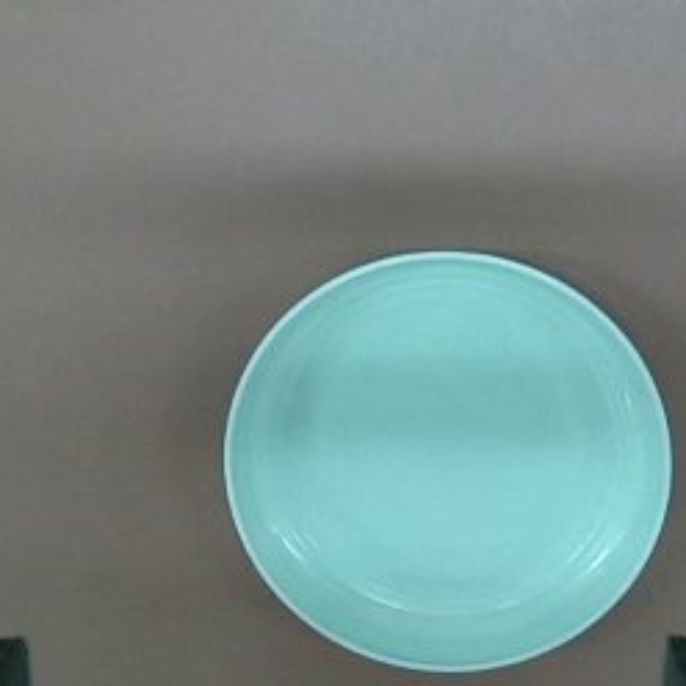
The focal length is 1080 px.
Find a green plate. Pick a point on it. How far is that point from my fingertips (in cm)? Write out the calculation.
Where the fingertips would meet: at (350, 660), depth ≈ 16.4 cm
Green plate: at (449, 463), depth ≈ 49.7 cm
Ahead = object depth − fingertip depth = 49.7 − 16.4 = 33.3 cm
Right of the fingertips ≈ 2.5 cm
Down from the fingertips ≈ 3.4 cm
Distance = √(ahead² + right² + down²) = √(33.3² + 2.5² + 3.4²) = 33.6 cm
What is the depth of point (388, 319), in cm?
48.3
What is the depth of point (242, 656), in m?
0.527
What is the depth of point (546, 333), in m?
0.480
